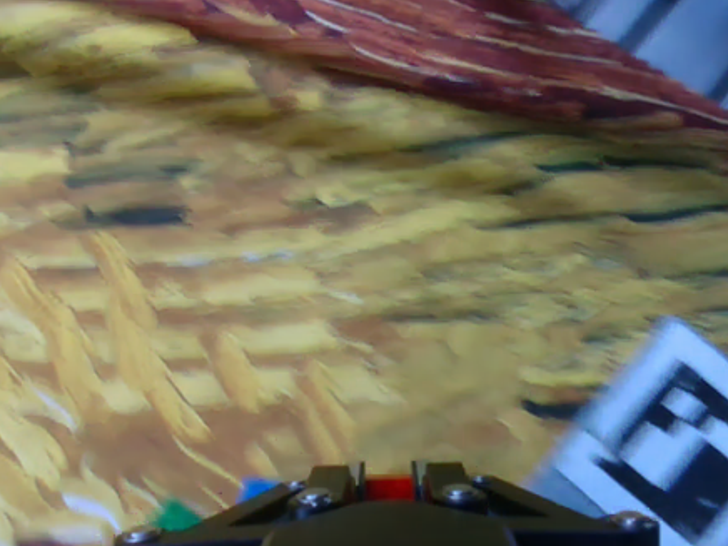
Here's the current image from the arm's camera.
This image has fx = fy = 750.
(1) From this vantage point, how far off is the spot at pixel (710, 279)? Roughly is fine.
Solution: ~29cm
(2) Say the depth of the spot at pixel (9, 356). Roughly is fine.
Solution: ~31cm
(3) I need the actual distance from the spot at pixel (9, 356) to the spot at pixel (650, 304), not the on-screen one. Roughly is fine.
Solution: ~26cm
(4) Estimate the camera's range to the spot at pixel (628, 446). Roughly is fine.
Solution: ~29cm
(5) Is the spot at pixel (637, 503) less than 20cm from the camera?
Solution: no
